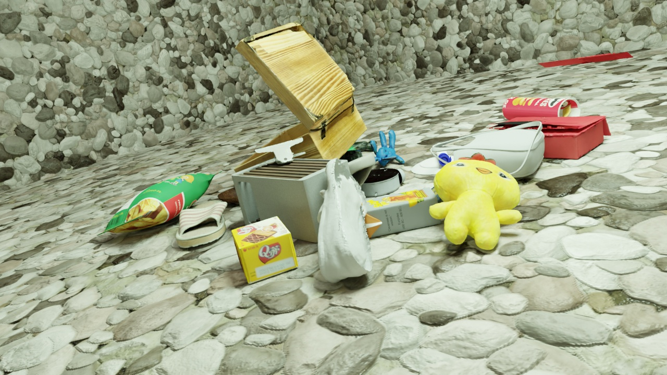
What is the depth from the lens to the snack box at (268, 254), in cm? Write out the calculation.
Opposite edges: (238, 257), (293, 240)
Physical size across the view ≈ 9.3 cm
Size in the image = sqrt((293 - 238)^2 + (257 - 240)^2) = 58 px
Focal length ≈ 480 px
Distance = focal length * physical size / size in the image = 480 * 9.3 / 58 = 77.0 cm
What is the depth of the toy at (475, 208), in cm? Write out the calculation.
Opposite edges: (478, 153), (478, 248)
Physical size across the view ≈ 14.7 cm
Size in the image = 248 - 153 = 95 px
Distance = focal length * physical size / size in the image = 480 * 14.7 / 95 = 74.3 cm
